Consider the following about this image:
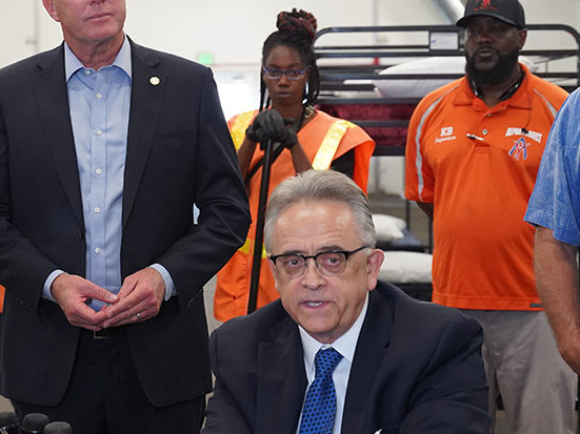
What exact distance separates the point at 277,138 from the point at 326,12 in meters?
14.0

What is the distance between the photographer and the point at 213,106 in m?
2.63

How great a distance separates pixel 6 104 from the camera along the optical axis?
8.31ft

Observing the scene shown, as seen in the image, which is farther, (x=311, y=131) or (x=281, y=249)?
(x=311, y=131)

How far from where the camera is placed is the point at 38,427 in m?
2.00

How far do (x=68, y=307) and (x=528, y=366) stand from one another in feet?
5.78

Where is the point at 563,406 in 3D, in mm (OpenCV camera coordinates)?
(857, 598, 3630)

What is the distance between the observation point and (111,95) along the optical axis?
257 cm

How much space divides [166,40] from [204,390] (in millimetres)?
14714

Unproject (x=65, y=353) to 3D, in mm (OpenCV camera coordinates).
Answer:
(-505, 310, 2436)

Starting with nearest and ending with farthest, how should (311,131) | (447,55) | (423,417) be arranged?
1. (423,417)
2. (311,131)
3. (447,55)

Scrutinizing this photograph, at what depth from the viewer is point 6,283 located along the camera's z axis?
2.44 metres

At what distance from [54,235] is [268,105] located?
1.69 metres

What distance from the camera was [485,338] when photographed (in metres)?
3.61

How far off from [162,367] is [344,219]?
62cm

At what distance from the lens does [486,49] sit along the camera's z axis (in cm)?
362

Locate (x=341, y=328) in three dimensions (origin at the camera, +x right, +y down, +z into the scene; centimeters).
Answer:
(10, 22, 218)

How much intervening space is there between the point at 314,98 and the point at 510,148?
0.76 m

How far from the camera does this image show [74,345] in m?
2.44

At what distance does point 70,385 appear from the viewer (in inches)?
96.7

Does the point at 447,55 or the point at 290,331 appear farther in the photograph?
the point at 447,55

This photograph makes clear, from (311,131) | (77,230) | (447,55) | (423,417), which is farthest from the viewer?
(447,55)

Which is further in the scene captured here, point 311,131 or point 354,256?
point 311,131
